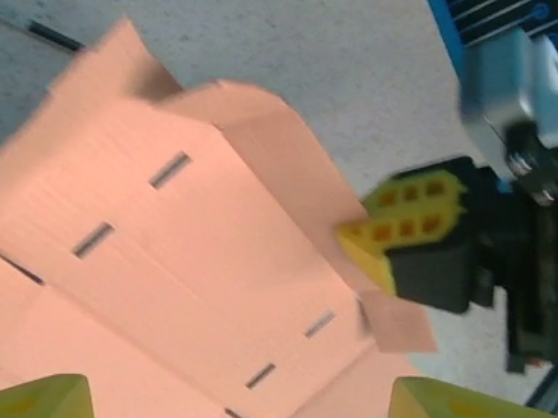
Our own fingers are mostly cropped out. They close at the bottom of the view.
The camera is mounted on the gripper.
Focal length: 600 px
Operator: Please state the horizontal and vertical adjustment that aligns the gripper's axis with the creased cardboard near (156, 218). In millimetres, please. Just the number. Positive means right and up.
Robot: (-38, -60)
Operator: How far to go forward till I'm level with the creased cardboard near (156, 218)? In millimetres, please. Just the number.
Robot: 161
